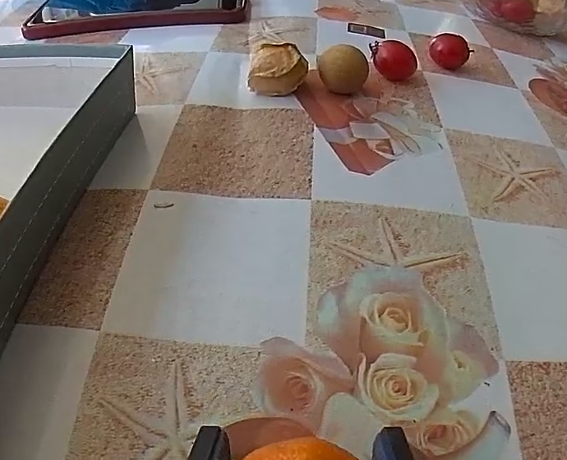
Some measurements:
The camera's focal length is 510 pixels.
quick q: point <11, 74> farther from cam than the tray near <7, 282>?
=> yep
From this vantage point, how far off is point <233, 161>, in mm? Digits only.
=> 208
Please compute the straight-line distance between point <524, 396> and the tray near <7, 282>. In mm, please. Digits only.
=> 160
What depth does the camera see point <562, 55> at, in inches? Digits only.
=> 13.7
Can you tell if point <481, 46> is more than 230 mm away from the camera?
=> yep
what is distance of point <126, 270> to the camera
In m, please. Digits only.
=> 0.161
